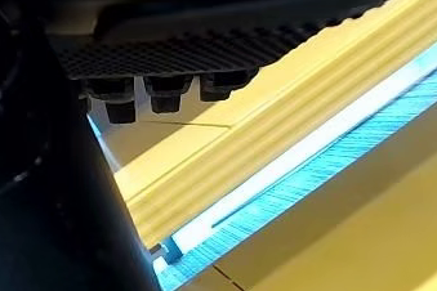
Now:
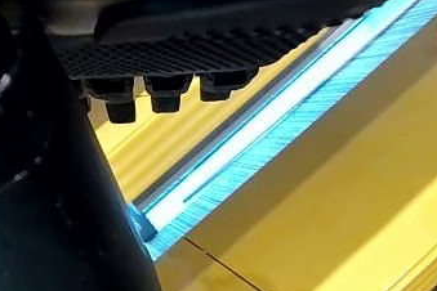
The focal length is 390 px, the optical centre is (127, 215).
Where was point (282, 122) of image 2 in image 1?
[321, 156]
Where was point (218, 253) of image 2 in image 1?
[247, 285]
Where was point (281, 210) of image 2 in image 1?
[317, 248]
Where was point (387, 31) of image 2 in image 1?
out of view
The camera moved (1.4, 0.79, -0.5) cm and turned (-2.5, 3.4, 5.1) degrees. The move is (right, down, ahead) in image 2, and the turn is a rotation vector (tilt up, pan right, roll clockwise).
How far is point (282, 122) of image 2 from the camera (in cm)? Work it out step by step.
In image 1: (321, 156)
Lens distortion: small
Without the rotation = (321, 156) rotated by (2.5, -3.4, -5.1) degrees = (288, 125)
Parallax in x = 288 - 282 = 6 px, too small to triangulate
Estimated depth ≈ 123.0 cm
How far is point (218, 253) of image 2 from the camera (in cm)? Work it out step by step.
In image 1: (247, 285)
Lens distortion: small
Without the rotation = (247, 285) rotated by (2.5, -3.4, -5.1) degrees = (226, 257)
Parallax in x = 226 - 218 = 8 px, too small to triangulate
Estimated depth ≈ 72.9 cm
